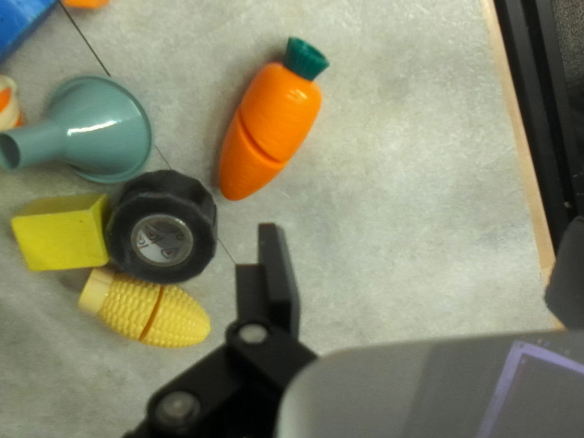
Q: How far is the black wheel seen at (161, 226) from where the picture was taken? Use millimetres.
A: I'd say 239 mm.
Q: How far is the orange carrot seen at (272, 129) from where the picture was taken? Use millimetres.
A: I'd say 216 mm.
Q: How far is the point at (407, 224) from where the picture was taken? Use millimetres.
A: I'd say 289 mm.
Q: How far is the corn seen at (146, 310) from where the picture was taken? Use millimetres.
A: I'd say 259 mm.
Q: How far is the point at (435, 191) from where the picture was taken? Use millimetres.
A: I'd say 280 mm.
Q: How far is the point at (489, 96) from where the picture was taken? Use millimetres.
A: I'd say 256 mm.
